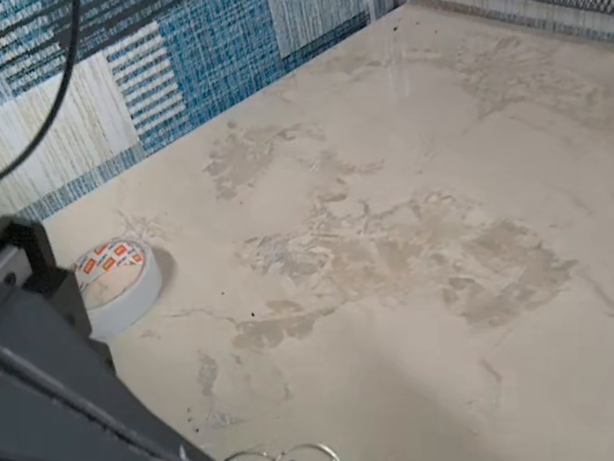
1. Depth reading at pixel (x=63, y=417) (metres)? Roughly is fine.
0.13 m
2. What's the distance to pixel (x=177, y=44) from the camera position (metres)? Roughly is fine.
0.71 m
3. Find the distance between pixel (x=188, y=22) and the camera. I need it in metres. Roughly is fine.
0.71 m
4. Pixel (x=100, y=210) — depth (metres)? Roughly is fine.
0.60 m
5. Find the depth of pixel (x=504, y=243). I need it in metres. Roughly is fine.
0.43 m
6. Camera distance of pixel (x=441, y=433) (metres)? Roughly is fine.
0.33 m
